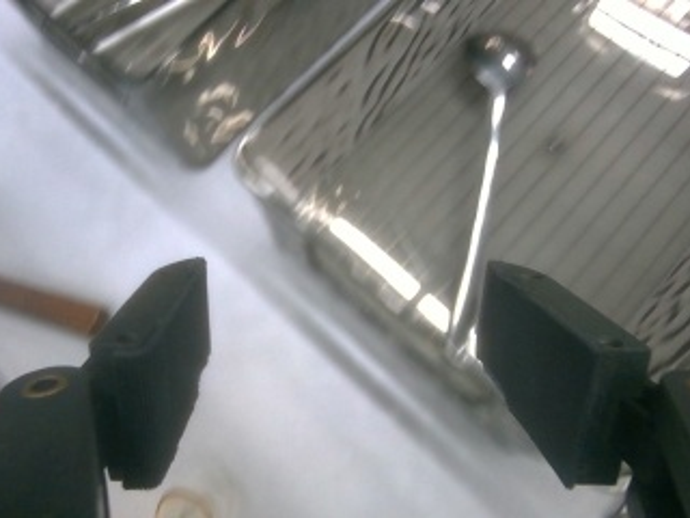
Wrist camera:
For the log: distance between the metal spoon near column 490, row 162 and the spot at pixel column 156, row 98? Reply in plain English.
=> The direct distance between the metal spoon near column 490, row 162 and the spot at pixel column 156, row 98 works out to 18.2 cm.
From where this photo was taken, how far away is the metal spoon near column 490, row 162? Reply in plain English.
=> The camera is separated from the metal spoon near column 490, row 162 by 23.9 cm.
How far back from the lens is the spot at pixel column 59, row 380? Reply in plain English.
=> The camera sees the spot at pixel column 59, row 380 at a depth of 6.4 cm.
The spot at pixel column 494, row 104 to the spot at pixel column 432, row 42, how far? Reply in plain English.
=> A straight line from the spot at pixel column 494, row 104 to the spot at pixel column 432, row 42 would be 4.6 cm long.
